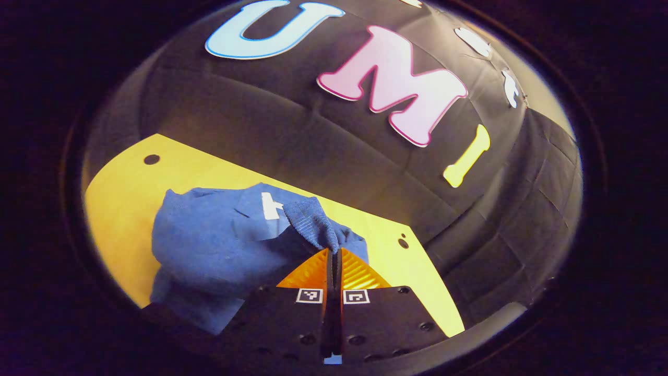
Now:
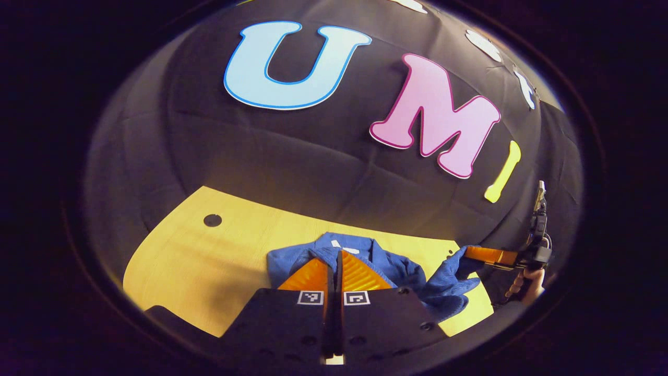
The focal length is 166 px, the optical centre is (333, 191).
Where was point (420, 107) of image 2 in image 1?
[375, 66]
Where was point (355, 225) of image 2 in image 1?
[295, 185]
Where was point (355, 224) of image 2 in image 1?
[295, 184]
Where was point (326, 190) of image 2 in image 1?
[266, 139]
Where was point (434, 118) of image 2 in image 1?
[388, 77]
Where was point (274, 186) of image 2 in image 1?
[218, 132]
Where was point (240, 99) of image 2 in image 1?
[211, 51]
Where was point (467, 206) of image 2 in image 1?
[423, 183]
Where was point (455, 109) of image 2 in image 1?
[413, 74]
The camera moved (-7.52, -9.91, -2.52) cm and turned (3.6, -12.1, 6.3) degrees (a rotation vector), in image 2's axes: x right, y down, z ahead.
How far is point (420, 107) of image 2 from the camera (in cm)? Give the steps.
Same point in image 1: (375, 66)
Lens distortion: too large to triangulate
Depth by eye ≈ 27.6 cm
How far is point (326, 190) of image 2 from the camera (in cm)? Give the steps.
Same point in image 1: (266, 139)
Lens distortion: too large to triangulate
Depth by eye ≈ 40.9 cm
